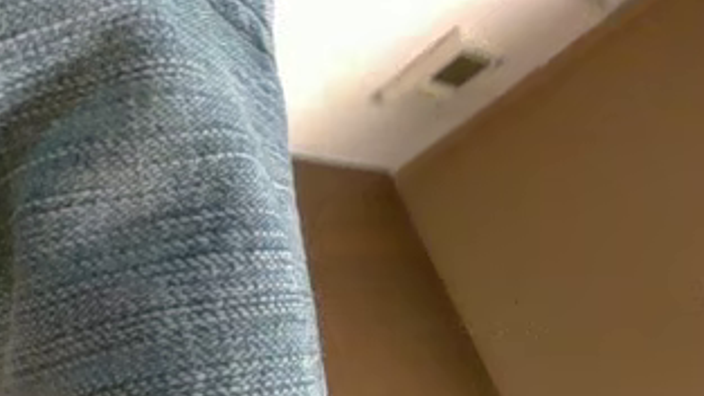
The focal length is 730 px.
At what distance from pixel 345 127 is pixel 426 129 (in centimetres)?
15.8

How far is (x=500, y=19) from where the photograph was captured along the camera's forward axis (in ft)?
2.904

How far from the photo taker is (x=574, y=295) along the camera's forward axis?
3.319 ft

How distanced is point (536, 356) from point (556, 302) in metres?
0.080

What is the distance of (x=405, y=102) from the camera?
96.7 cm

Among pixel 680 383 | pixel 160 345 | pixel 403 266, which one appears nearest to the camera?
pixel 160 345

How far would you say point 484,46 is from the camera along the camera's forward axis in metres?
0.921

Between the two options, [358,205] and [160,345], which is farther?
[358,205]

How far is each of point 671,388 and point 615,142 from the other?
1.035 feet

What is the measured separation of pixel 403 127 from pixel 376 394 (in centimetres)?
37.8

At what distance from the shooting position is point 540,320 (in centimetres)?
103.3

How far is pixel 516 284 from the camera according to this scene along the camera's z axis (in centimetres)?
105.7

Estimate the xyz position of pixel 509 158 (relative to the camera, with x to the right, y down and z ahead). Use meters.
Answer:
(0.216, -0.053, 1.076)

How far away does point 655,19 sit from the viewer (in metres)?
0.986

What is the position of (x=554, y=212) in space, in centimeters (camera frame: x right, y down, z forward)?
(26.9, 2.2, 103.6)

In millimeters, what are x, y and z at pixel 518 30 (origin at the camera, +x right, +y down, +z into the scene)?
(193, -197, 925)

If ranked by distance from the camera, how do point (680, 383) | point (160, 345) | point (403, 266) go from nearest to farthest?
point (160, 345)
point (680, 383)
point (403, 266)

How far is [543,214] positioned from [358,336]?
0.340 meters

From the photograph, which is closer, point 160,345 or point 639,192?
point 160,345

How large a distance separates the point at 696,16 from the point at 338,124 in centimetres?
44.7

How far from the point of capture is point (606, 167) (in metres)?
1.004

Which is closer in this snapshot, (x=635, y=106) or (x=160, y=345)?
(x=160, y=345)

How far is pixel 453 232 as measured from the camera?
111.4cm
